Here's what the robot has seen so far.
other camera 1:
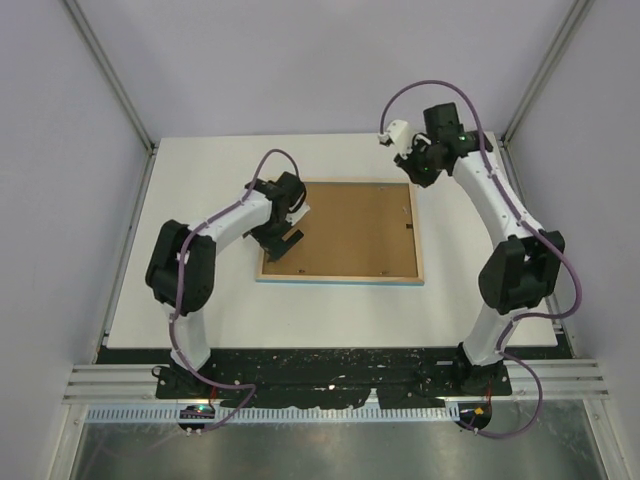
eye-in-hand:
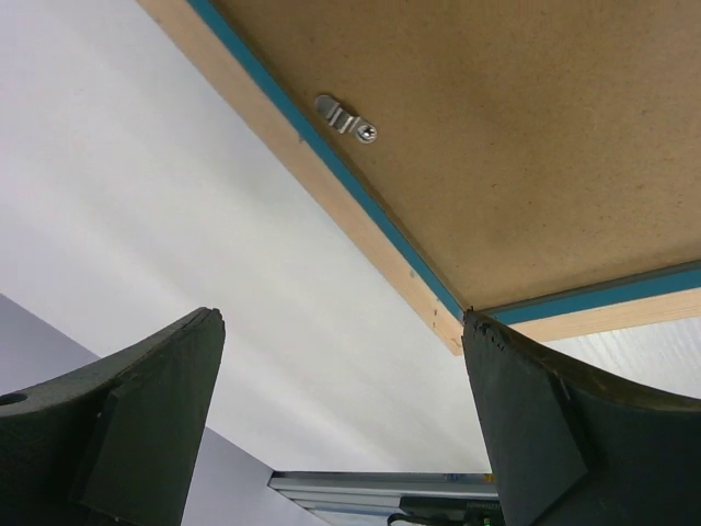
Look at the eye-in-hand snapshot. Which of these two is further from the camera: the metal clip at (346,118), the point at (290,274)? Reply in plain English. Measured from the camera, the farther of the metal clip at (346,118) and the point at (290,274) is the point at (290,274).
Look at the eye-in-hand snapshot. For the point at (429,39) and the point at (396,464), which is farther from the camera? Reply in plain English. From the camera's viewpoint, the farther of the point at (429,39) and the point at (396,464) is the point at (396,464).
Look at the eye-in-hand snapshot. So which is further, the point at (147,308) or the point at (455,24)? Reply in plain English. From the camera's viewpoint, the farther of the point at (147,308) and the point at (455,24) is the point at (147,308).
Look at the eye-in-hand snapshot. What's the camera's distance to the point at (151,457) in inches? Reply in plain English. From the lens, the point at (151,457) is about 3.7 inches away.
